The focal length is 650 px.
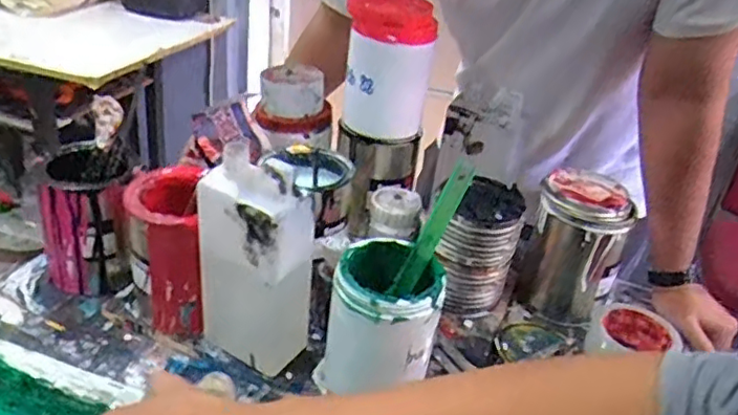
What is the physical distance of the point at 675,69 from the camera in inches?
31.13

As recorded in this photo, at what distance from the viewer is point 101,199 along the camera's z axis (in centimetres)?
68.8

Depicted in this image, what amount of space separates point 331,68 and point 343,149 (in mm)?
211

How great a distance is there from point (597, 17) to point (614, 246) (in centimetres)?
25.7

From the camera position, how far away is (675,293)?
833 mm

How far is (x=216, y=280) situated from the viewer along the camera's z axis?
24.59 inches

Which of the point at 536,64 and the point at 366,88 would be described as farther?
the point at 536,64

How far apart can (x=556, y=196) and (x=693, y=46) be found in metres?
0.222

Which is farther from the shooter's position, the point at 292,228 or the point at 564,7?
the point at 564,7

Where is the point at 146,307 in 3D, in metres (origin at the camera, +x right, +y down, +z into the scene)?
(-0.240, 0.108, 0.699)

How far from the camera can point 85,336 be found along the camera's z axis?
68.7cm

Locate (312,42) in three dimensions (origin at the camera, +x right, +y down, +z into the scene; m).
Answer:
(-0.085, -0.250, 0.980)

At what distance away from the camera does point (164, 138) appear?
78.24 inches

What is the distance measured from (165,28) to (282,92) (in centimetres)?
145.8

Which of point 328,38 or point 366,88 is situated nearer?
point 366,88

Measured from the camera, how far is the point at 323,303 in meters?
0.693

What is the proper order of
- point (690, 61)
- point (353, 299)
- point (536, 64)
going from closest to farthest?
1. point (353, 299)
2. point (690, 61)
3. point (536, 64)

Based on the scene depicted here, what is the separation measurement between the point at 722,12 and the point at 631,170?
31.6cm

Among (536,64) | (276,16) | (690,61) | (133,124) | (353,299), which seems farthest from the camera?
(276,16)

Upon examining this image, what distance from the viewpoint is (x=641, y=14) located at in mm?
696

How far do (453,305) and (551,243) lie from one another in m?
0.143

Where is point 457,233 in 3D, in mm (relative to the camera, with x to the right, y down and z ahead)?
(96, 28, 703)

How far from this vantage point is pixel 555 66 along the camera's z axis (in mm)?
885
